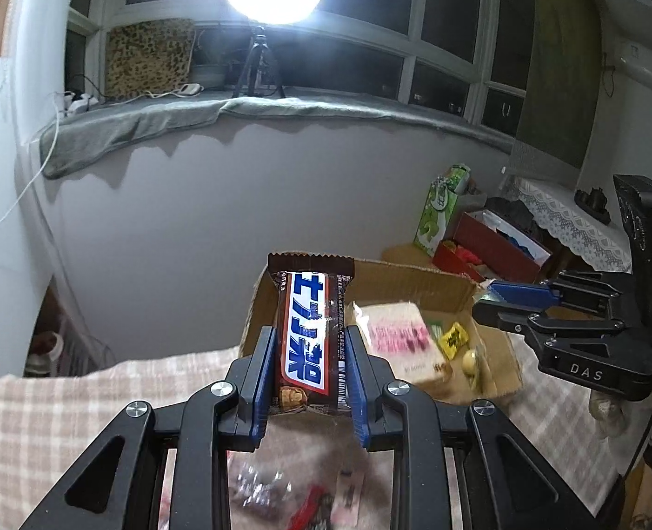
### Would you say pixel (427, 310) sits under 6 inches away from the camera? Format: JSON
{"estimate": false}

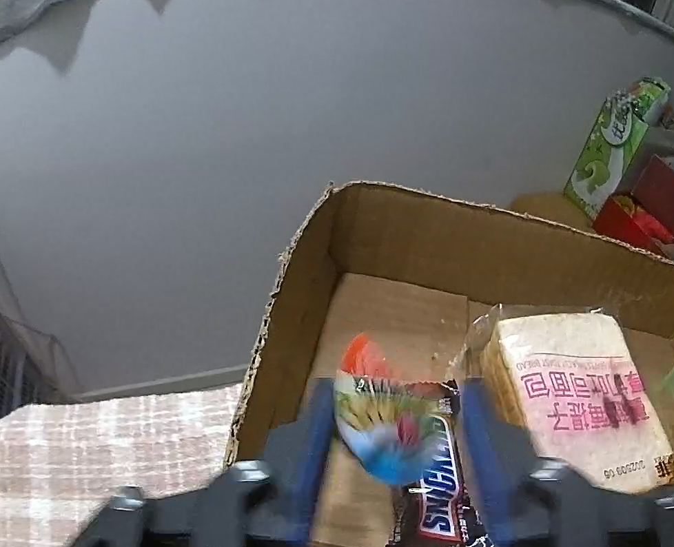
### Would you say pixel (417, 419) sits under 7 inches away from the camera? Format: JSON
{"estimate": true}

